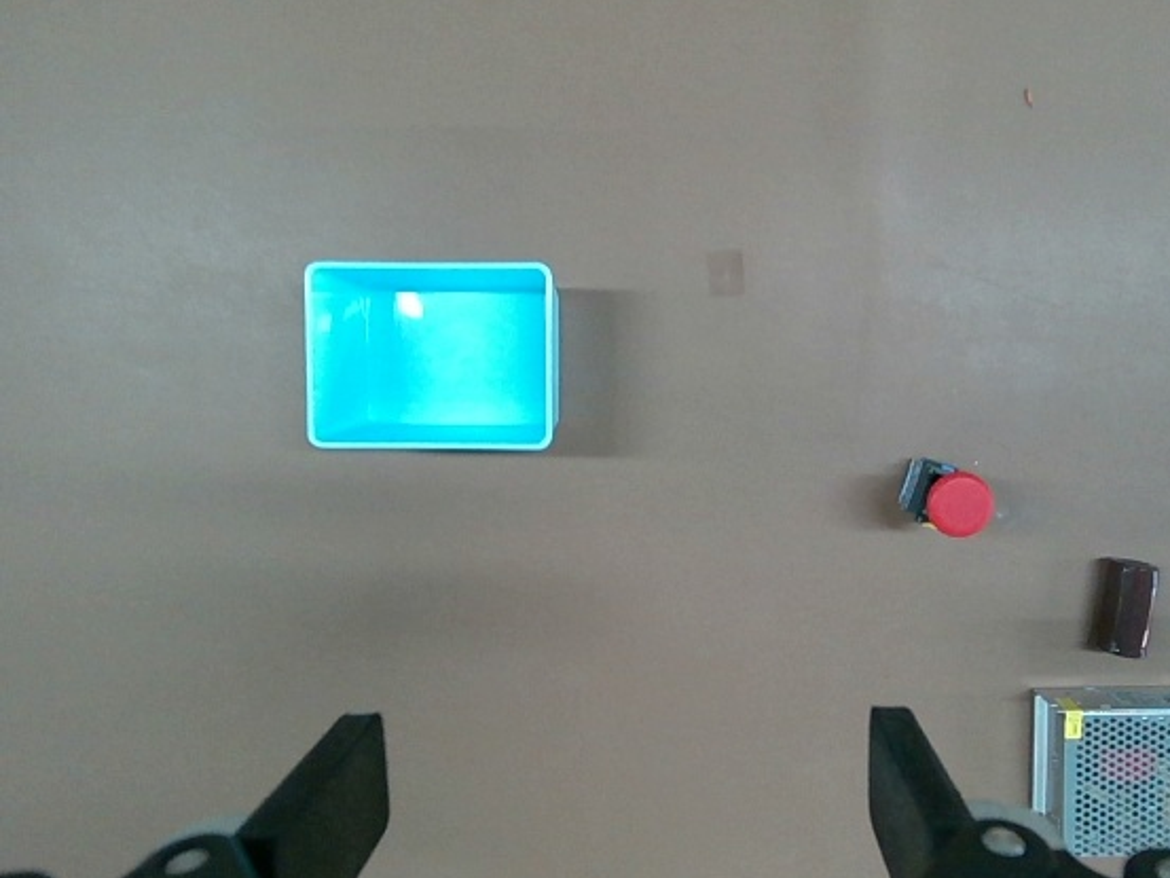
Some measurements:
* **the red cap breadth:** 3.8 cm
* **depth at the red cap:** 47.3 cm
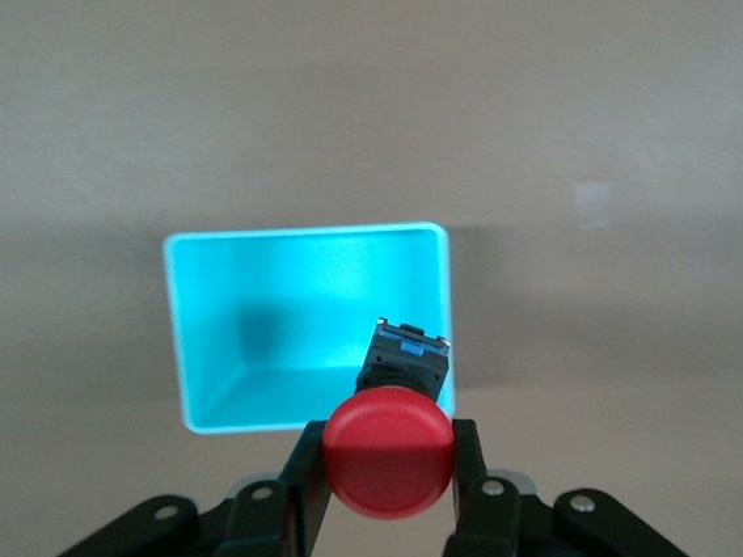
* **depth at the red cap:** 13.8 cm
